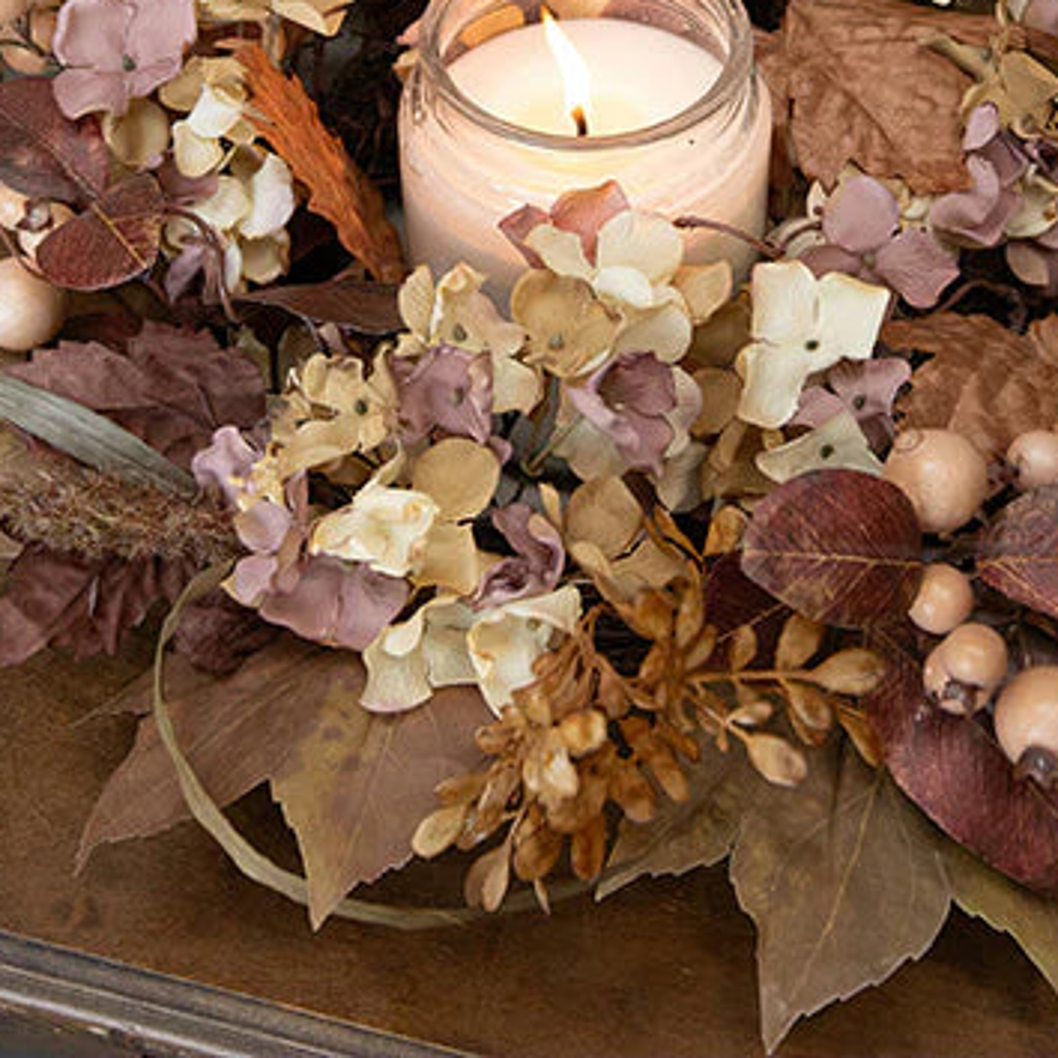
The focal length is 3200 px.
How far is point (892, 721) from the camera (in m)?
0.823
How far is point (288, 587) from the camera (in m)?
0.833
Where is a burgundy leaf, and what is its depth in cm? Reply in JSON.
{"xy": [1005, 799], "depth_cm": 81.0}
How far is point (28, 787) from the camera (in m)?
0.892
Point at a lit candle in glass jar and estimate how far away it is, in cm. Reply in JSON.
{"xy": [584, 97], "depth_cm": 90.7}
